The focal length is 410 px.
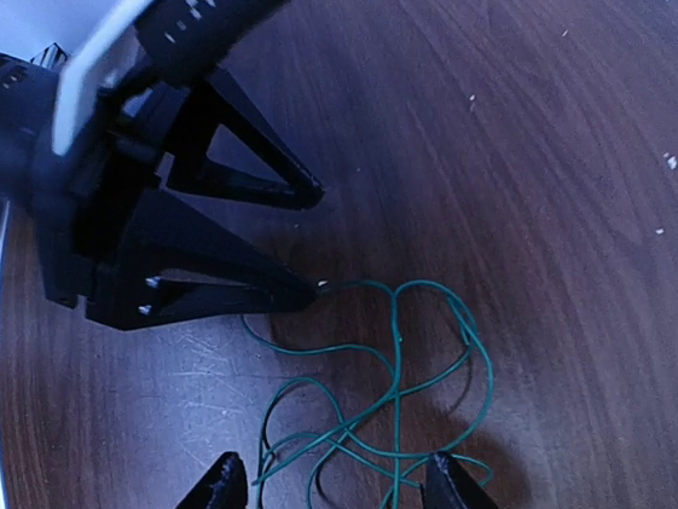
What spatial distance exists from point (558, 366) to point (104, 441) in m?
0.265

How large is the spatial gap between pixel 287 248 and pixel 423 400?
0.111m

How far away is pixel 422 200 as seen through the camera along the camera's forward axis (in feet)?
0.737

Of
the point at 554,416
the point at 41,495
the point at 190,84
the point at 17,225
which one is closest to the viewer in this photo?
the point at 190,84

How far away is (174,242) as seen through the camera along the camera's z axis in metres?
0.113

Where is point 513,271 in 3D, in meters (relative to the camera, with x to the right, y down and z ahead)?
(0.091, 0.009, 0.201)

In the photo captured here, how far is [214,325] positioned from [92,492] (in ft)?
0.471

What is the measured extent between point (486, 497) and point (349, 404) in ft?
0.425

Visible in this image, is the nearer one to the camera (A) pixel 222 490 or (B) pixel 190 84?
(A) pixel 222 490

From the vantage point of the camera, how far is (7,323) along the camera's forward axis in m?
0.258

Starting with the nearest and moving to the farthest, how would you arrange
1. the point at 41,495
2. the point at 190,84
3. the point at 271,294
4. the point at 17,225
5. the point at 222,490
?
the point at 222,490, the point at 190,84, the point at 271,294, the point at 41,495, the point at 17,225

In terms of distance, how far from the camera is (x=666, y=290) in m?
0.177

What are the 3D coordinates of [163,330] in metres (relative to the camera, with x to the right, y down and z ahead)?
(-0.105, 0.046, 0.227)

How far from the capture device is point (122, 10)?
0.263 ft

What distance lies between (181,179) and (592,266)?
0.217 meters

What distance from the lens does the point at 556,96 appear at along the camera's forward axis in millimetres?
232

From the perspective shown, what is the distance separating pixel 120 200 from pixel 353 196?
0.140 meters

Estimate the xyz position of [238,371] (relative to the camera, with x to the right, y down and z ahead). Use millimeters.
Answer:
(-54, 63, 210)

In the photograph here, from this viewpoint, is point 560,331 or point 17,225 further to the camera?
point 17,225

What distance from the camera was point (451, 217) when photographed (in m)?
0.218

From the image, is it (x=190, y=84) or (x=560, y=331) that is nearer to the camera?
(x=190, y=84)

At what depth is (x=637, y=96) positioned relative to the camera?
0.725 feet

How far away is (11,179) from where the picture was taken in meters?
0.112
